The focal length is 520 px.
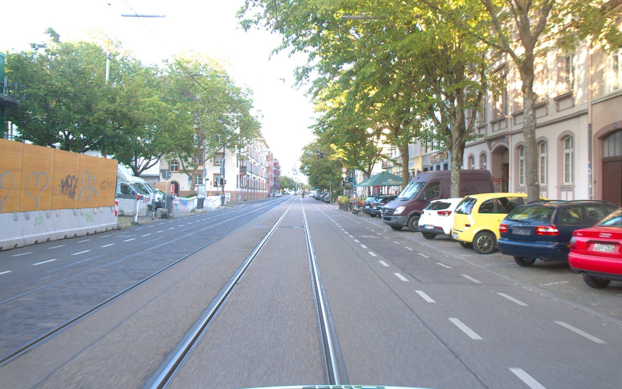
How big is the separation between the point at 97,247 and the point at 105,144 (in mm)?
16182

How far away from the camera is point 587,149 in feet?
64.4

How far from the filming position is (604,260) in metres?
8.22

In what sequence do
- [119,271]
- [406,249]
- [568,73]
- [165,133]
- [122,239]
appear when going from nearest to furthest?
[119,271]
[406,249]
[122,239]
[568,73]
[165,133]

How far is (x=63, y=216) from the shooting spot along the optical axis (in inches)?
730

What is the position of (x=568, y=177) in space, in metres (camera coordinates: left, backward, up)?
(-10.56, -21.91, 0.54)

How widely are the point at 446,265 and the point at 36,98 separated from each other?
76.8ft

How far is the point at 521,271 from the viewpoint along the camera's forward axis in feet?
36.5

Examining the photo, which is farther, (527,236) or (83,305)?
(527,236)

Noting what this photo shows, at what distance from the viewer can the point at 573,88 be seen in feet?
68.1

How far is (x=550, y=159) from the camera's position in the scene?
22.7 m

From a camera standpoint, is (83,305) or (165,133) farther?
(165,133)

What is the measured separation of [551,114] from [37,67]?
27.3 metres

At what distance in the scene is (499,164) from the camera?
2969cm

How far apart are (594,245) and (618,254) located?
377 millimetres

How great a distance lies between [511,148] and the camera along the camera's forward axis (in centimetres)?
2629

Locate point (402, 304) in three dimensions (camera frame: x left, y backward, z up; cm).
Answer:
(-123, -740, -153)

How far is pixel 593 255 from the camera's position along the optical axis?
330 inches

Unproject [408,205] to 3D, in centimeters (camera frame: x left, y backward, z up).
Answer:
(-398, -2265, -57)

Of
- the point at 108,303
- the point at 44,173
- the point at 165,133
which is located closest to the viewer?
the point at 108,303

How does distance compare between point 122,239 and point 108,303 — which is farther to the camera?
point 122,239

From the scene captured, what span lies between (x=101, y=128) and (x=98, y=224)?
9.31 metres

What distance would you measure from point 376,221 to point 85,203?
1587 cm
